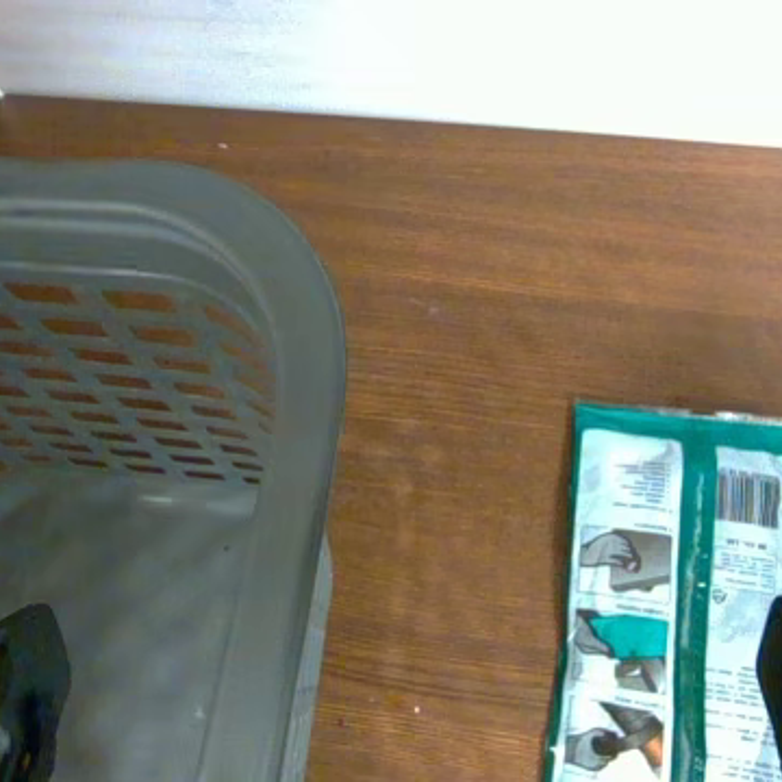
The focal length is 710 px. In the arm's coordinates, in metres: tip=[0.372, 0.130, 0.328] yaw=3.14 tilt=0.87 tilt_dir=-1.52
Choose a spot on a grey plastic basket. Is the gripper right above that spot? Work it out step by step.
Grey plastic basket: pixel (31, 337)
Where the gripper would land: (453, 685)
Gap right in the image ≈ -0.155 m
Gap up in the image ≈ 0.118 m
Image right, in the arm's axes = (cos(yaw), sin(yaw)) = (cos(3.14), sin(3.14)) = (-1.000, 0.002)
Image up, in the arm's axes = (-sin(yaw), cos(yaw)) = (-0.002, -1.000)
Move = gap right × image right + gap up × image up = -0.155 × (-1.000, 0.002) + 0.118 × (-0.002, -1.000) = (0.155, -0.118) m
Target = tip + move = (0.372, 0.130) + (0.155, -0.118) = (0.527, 0.012) m
Distance to move = √(0.155² + (-0.118)²) = 0.195 m
Lined up (within 0.02 m)? 0.195 ≥ 0.02, so no
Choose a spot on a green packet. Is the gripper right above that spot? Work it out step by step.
Green packet: pixel (687, 481)
Where the gripper would land: (453, 685)
Gap right in the image ≈ 0.142 m
Gap up in the image ≈ 0.114 m
Image right, in the arm's axes = (cos(yaw), sin(yaw)) = (cos(3.14), sin(3.14)) = (-1.000, 0.002)
Image up, in the arm's axes = (-sin(yaw), cos(yaw)) = (-0.002, -1.000)
Move = gap right × image right + gap up × image up = 0.142 × (-1.000, 0.002) + 0.114 × (-0.002, -1.000) = (-0.142, -0.114) m
Target = tip + move = (0.372, 0.130) + (-0.142, -0.114) = (0.230, 0.016) m
Distance to move = √((-0.142)² + (-0.114)²) = 0.182 m
Lined up (within 0.02 m)? 0.182 ≥ 0.02, so no
